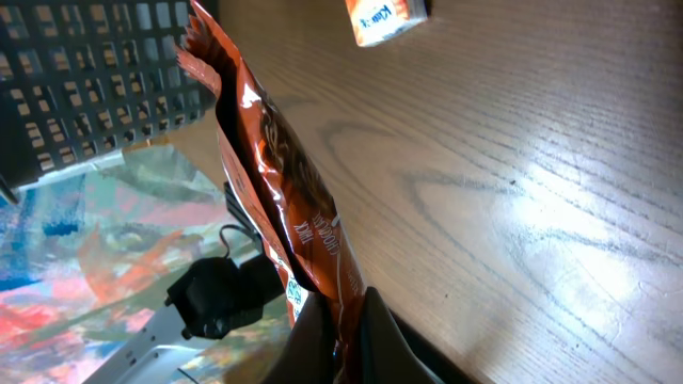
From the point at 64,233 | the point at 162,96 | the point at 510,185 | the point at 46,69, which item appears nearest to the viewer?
the point at 510,185

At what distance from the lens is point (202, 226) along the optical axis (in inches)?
41.64

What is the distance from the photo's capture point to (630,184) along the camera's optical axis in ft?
0.596

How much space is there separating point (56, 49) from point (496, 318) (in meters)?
0.478

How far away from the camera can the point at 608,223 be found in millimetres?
195

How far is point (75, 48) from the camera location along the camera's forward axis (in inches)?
13.81

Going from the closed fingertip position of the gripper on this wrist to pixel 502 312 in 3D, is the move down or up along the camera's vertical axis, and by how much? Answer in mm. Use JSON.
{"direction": "down", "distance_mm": 61}

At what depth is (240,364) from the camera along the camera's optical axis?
4.611ft

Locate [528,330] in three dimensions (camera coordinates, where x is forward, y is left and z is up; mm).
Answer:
(259, -144, -105)

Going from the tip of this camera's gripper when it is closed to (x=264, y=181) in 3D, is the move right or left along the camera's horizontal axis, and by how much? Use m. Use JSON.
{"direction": "left", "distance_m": 0.018}

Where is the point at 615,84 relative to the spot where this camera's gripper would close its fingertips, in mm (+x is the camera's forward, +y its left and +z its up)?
(78, -140, 88)

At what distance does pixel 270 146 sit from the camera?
0.271 ft

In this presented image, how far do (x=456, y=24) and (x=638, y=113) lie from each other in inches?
4.48

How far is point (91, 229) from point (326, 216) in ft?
3.198

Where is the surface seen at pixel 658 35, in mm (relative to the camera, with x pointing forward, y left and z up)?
(156, -145, 70)

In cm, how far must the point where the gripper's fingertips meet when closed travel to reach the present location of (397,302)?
29.6

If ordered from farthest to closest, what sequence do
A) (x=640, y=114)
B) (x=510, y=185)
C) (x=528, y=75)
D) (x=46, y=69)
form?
(x=46, y=69), (x=510, y=185), (x=528, y=75), (x=640, y=114)

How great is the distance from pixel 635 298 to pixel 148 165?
94.4cm

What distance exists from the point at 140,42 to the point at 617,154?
0.454 meters

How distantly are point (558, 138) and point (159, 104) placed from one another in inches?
17.37

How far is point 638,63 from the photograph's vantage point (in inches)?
6.45

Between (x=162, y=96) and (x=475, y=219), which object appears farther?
(x=162, y=96)

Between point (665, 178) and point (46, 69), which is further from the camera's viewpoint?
point (46, 69)

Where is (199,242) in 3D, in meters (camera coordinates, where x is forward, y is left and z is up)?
(1.078, 0.435, -0.163)

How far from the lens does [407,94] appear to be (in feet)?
0.888

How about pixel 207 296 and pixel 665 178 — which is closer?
pixel 665 178

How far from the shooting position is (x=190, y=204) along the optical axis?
99.8cm
